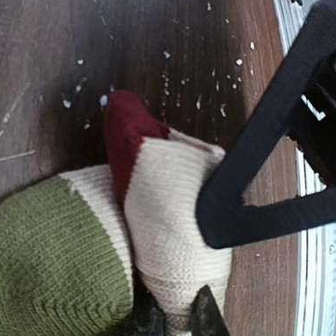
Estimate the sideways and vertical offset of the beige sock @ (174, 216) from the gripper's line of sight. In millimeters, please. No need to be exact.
1 to the left and 38 up
